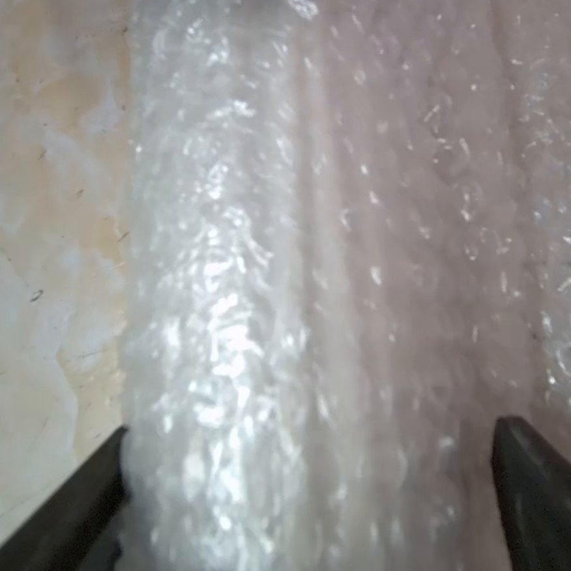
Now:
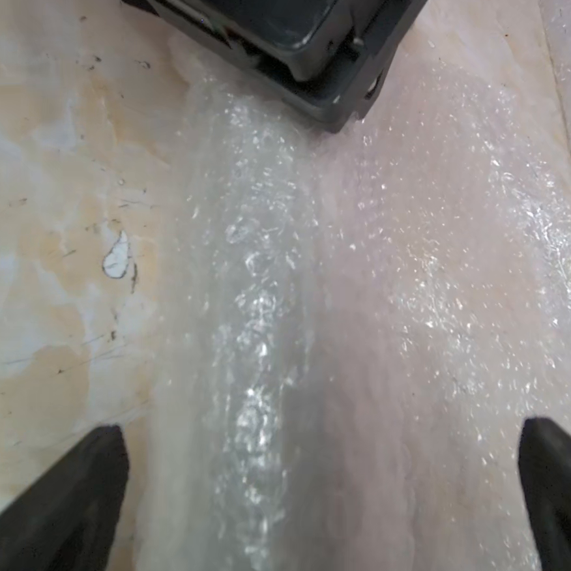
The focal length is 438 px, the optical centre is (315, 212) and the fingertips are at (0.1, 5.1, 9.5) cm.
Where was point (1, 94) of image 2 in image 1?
[53, 92]
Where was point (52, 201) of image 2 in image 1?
[103, 185]
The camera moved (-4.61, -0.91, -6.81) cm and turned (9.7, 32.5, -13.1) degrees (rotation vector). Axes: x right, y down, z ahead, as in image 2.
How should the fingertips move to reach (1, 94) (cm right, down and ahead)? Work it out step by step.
Same point in image 1: (53, 92)
Lens distortion: small
Corrected for the turn = (53, 92) rotated by (-9.7, -32.5, 13.1) degrees = (-428, -30)
Shift in x = -428 − 1 = -429 px
Pixels from centre = -428 − 315 = -743 px
Depth = (focal length × move right − pixels from centre × move ahead) / shift = (438 × (-4.61) − (-743) × (-6.81)) / (-429) = (-2019.18 − 5059.83) / (-429) = -7079.01 / (-429) = 16.5 cm
Right of the camera ≈ -11.9 cm
Down from the camera ≈ -4.2 cm
Offset = (right, down, depth) − fingertips = (-11.9, -4.2, 16.5) − (0.1, 5.1, 9.5) = (-12.0, -9.3, 7.0) cm
Between the fingers? no
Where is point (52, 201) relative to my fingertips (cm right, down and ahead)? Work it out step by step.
Same point in image 1: (103, 185)
Lens distortion: small
Corrected for the turn = (103, 185) rotated by (-9.7, -32.5, 13.1) degrees = (-371, 146)
Shift in x = -371 − 52 = -423 px
Pixels from centre = -371 − 315 = -686 px
Depth = (focal length × move right − pixels from centre × move ahead) / shift = (438 × (-4.61) − (-686) × (-6.81)) / (-423) = (-2019.18 − 4671.66) / (-423) = -6690.84 / (-423) = 15.8 cm
Right of the camera = (x − centre x) × depth / focal length = (52 − 315) × 15.8 / 438 = -9.5 cm
Down from the camera = (y − centre y) × depth / focal length = (201 − 212) × 15.8 / 438 = -0.4 cm
Offset = (right, down, depth) − fingertips = (-9.5, -0.4, 15.8) − (0.1, 5.1, 9.5) = (-9.6, -5.5, 6.3) cm
Between the fingers? no
